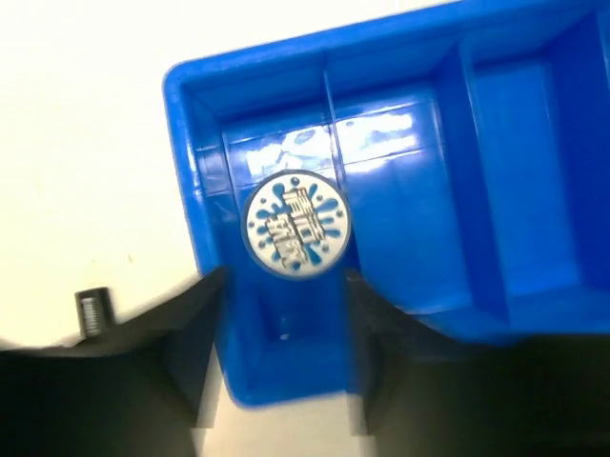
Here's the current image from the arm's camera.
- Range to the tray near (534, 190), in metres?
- 0.27 metres, roughly.
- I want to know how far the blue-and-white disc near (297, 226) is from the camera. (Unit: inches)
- I'd estimate 8 inches.
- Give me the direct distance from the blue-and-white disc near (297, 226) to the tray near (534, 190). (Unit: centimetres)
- Around 19 centimetres.
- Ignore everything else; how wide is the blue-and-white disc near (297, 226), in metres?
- Close to 0.06 metres.
